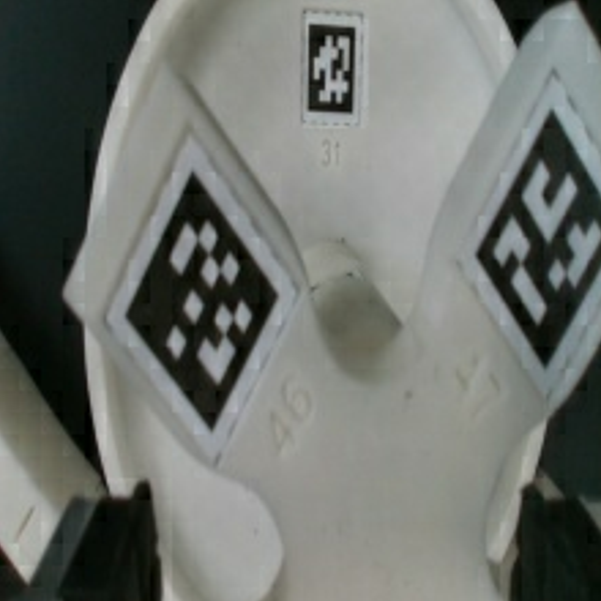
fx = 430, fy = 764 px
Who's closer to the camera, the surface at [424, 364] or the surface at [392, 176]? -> The surface at [424, 364]
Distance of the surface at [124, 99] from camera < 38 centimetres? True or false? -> True
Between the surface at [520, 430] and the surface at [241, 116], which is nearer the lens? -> The surface at [520, 430]
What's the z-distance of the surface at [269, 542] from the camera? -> 20.3 centimetres
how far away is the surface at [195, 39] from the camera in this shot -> 17.5 centimetres
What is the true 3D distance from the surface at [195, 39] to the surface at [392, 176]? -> 8.9 centimetres
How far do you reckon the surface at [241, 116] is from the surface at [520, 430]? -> 13.2 centimetres
